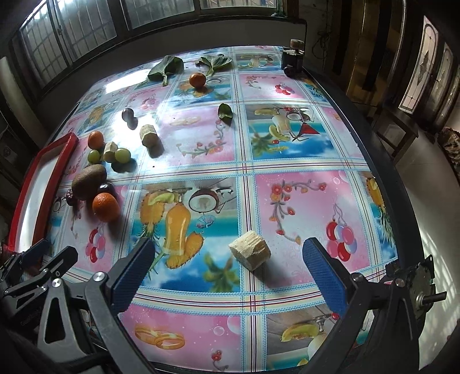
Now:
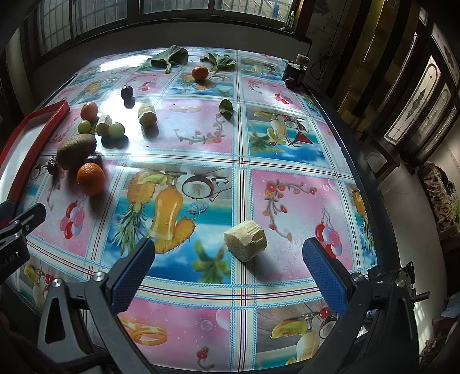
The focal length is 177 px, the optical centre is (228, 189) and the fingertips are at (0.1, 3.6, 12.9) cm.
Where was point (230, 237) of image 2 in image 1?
[233, 250]
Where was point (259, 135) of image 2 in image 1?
[261, 136]
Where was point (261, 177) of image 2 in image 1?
[266, 181]
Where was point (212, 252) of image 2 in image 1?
[221, 263]
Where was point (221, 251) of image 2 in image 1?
[229, 260]
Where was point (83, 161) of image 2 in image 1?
[96, 191]
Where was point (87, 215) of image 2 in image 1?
[108, 239]
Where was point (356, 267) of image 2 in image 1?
[373, 263]
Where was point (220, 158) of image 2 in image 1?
[223, 167]
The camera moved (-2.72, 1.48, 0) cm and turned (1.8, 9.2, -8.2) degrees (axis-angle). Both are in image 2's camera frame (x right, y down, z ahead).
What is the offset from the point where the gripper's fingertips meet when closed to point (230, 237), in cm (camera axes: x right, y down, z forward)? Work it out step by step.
In image 1: (233, 250)
Lens distortion: small
Corrected for the turn = (233, 250) rotated by (-1.8, -9.2, 8.2) degrees = (195, 255)
Parallax in x = 195 − 230 = -35 px
Pixels from centre = 195 − 228 = -33 px
Depth = (focal length × move right − pixels from centre × move ahead) / parallax = (177 × (-2.72) − (-33) × 0) / (-35) = (-481.44 − 0) / (-35) = -481.44 / (-35) = 13.8 cm
Right of the camera = (x − centre x) × depth / focal length = (230 − 228) × 13.8 / 177 = 0.2 cm
Down from the camera = (y − centre y) × depth / focal length = (237 − 189) × 13.8 / 177 = 3.7 cm
Offset = (right, down, depth) − fingertips = (0.2, 3.7, 13.8) − (0.1, 3.6, 12.9) = (0.1, 0.1, 0.9) cm
Between the fingers? maybe
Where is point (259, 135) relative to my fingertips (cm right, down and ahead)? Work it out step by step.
In image 1: (261, 136)
Lens distortion: small
Corrected for the turn = (261, 136) rotated by (-1.8, -9.2, 8.2) degrees = (239, 146)
Parallax in x = 239 − 259 = -20 px
Pixels from centre = 239 − 228 = 11 px
Depth = (focal length × move right − pixels from centre × move ahead) / parallax = (177 × (-2.72) − 11 × 0) / (-20) = (-481.44 − 0) / (-20) = -481.44 / (-20) = 24.1 cm
Right of the camera ≈ 4.5 cm
Down from the camera ≈ -7.6 cm
Offset = (right, down, depth) − fingertips = (4.5, -7.6, 24.1) − (0.1, 3.6, 12.9) = (4.4, -11.2, 11.2) cm
Between the fingers? no
